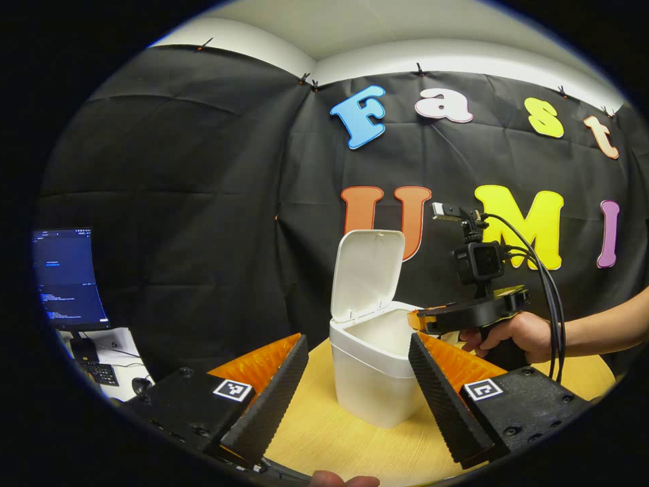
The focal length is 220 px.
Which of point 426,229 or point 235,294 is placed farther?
point 235,294

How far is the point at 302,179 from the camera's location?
845 millimetres

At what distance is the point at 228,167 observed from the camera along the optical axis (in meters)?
0.708

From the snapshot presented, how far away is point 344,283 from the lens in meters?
0.360

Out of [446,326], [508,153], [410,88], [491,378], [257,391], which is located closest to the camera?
[491,378]

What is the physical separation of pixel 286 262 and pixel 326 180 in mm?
400

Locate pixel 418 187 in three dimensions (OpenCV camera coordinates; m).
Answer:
(0.306, -0.219, 0.651)

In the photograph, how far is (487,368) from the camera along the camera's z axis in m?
0.070

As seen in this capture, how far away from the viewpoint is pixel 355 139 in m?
0.767

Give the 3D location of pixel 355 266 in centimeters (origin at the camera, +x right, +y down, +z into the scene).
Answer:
(5.3, 4.6, 36.8)

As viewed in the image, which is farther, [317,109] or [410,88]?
[317,109]

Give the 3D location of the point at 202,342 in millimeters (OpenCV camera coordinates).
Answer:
(-486, 409, 647)

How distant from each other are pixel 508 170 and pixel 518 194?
101 millimetres

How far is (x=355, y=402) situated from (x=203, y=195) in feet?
2.629

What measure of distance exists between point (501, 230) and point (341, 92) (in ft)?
3.174

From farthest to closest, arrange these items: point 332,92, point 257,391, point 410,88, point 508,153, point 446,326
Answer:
point 332,92
point 410,88
point 508,153
point 446,326
point 257,391

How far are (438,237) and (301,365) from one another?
0.632 meters

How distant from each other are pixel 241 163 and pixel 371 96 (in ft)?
2.074

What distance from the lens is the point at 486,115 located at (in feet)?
1.645

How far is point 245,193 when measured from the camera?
30.38 inches

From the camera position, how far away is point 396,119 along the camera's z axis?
0.683 m

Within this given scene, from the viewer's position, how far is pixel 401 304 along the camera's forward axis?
1.481 feet

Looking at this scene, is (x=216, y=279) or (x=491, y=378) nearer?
(x=491, y=378)
